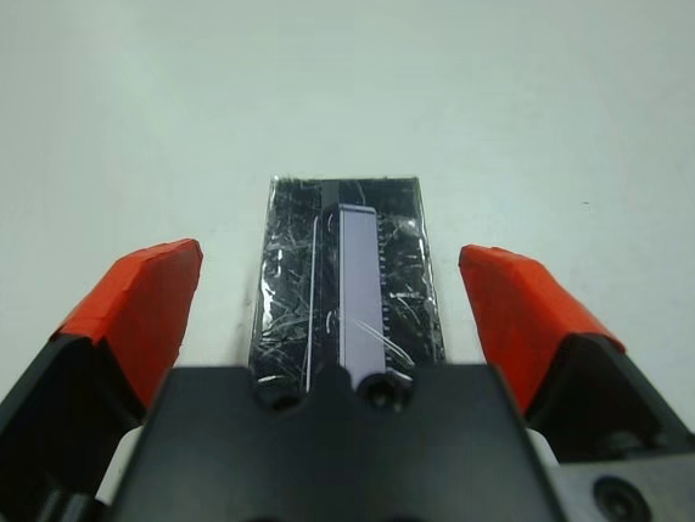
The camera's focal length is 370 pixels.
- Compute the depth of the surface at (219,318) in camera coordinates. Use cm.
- About 13.0 centimeters.
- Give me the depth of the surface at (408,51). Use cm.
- About 22.7 centimeters.
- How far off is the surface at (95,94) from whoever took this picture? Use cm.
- About 20.4 centimeters.
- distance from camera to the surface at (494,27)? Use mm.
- About 244 millimeters.
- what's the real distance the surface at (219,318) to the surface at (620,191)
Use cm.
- About 17.6 centimeters.
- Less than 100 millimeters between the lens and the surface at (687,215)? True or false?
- False.
